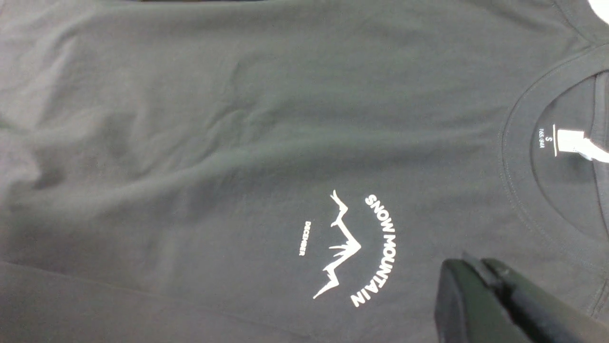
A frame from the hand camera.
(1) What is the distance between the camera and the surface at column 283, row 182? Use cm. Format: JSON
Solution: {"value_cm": 27.5}
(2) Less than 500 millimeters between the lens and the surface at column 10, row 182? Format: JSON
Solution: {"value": true}
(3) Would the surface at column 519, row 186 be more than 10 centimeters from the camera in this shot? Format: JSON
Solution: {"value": true}
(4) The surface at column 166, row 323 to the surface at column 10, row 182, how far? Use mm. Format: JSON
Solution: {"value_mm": 159}
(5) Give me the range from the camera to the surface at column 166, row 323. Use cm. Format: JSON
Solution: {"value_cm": 25.4}
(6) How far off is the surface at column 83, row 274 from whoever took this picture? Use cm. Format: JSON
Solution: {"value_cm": 27.2}
